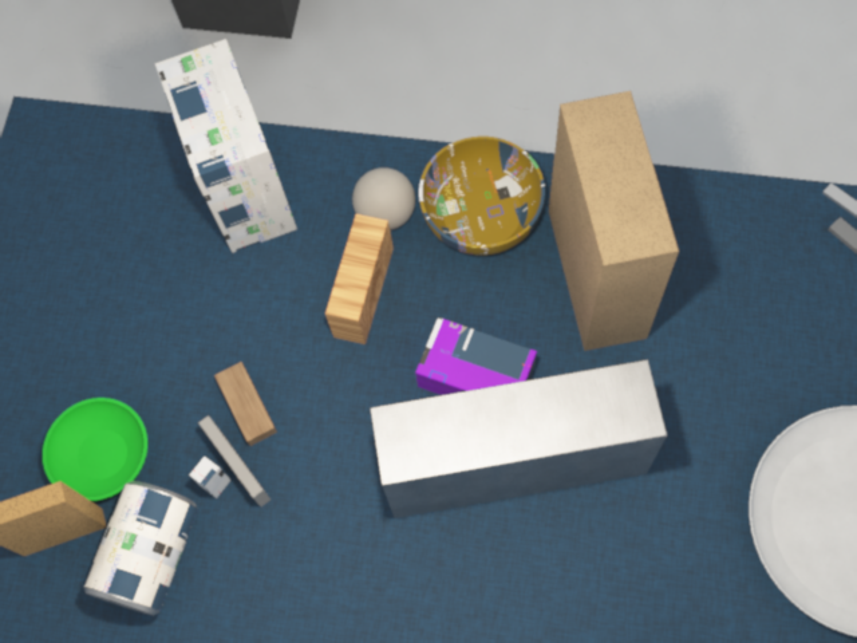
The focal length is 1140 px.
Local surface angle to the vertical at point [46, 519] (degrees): 0
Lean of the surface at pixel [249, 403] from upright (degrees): 90
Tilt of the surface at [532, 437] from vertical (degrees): 90
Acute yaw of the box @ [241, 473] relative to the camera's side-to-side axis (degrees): 52
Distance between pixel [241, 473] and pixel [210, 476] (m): 0.03
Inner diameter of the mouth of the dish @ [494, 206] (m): 0.12
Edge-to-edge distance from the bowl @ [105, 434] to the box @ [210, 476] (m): 0.06
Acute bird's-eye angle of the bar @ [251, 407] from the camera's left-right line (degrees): 62
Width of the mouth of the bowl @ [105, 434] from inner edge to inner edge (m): 0.10
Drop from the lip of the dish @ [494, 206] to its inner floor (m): 0.05
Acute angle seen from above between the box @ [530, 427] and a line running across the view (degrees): 9
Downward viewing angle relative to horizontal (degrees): 69
